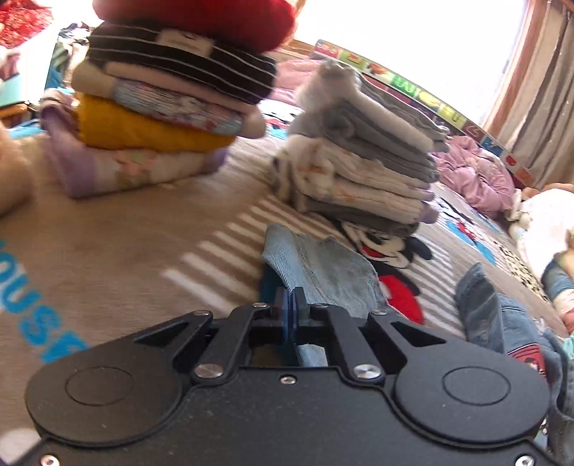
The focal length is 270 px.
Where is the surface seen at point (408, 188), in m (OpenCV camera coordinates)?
(0.171, -0.061, 0.351)

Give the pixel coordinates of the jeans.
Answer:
[319,267]

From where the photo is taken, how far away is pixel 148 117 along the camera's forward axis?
21.0 centimetres

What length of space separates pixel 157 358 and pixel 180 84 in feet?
0.758

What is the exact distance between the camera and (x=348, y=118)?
0.287 m

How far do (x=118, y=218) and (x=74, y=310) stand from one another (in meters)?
0.101

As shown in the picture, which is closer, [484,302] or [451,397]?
[451,397]

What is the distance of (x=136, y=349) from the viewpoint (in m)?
0.062

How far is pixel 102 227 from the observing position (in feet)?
0.598

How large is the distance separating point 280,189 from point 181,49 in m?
0.206

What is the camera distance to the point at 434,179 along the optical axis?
0.389 meters

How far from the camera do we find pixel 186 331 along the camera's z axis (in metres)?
0.079

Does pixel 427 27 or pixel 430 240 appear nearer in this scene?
pixel 430 240

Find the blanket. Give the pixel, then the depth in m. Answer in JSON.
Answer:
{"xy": [118, 247], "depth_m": 0.175}

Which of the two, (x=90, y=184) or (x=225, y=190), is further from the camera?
(x=225, y=190)

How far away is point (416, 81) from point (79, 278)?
1.826 meters

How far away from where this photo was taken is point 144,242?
0.193m

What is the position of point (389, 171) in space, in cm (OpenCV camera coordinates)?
(13.6, -8.1, 33.9)

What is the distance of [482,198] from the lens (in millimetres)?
1059
